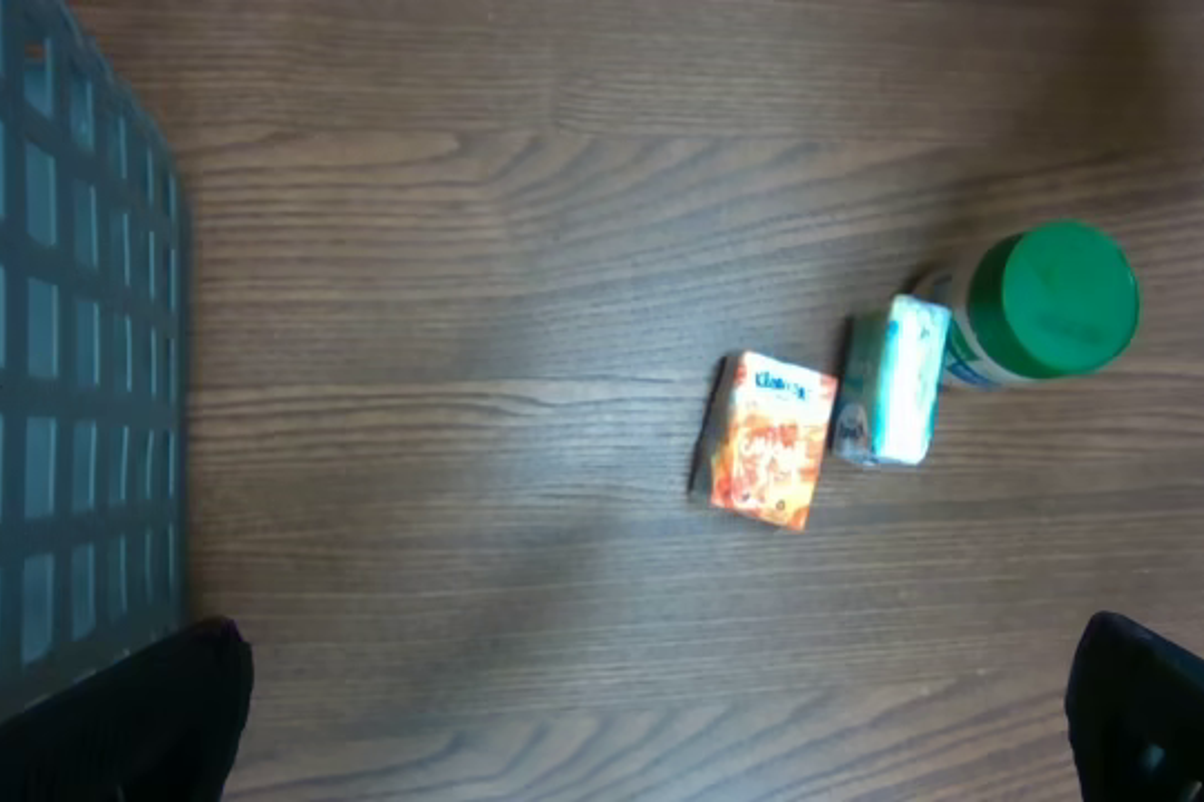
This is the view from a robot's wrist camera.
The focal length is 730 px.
Suppose a toy car drives from the round green lid straight to the photo's right side. Does it have to cross the middle of the photo?
No
With sorted(objs, key=lambda o: -o.x), would the round green lid appear after or before a detection at the image's centre column?
Before
Would tapping the pale green packet located at (886,404) from the right move it closer to the middle of the image?
Yes
